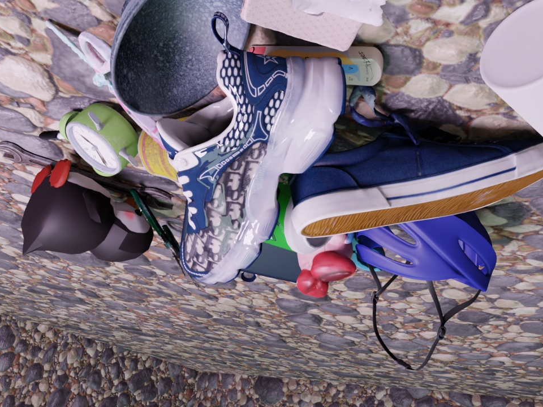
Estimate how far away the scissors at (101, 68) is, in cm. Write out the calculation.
Edge pixels: (46, 21), (162, 145)
True size across the view ~ 16.2 cm
Size in pixels = sqrt((162 - 46)**2 + (145 - 21)**2) = 170 px
Focal length ~ 520 px
Depth = focal length * true size / size in pixels = 520 * 16.2 / 170 = 49.6 cm
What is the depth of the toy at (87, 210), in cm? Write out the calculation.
Edge pixels: (21, 231), (153, 232)
True size across the view ~ 19.9 cm
Size in pixels = sqrt((153 - 21)**2 + (232 - 231)**2) = 132 px
Depth = focal length * true size / size in pixels = 520 * 19.9 / 132 = 78.4 cm
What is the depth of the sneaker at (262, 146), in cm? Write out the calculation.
Edge pixels: (324, 58), (205, 283)
True size across the view ~ 23.6 cm
Size in pixels = sqrt((324 - 205)**2 + (283 - 58)**2) = 255 px
Depth = focal length * true size / size in pixels = 520 * 23.6 / 255 = 48.1 cm
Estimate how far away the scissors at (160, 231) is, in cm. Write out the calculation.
Edge pixels: (130, 188), (198, 285)
True size across the view ~ 19.5 cm
Size in pixels = sqrt((198 - 130)**2 + (285 - 188)**2) = 118 px
Depth = focal length * true size / size in pixels = 520 * 19.5 / 118 = 85.9 cm
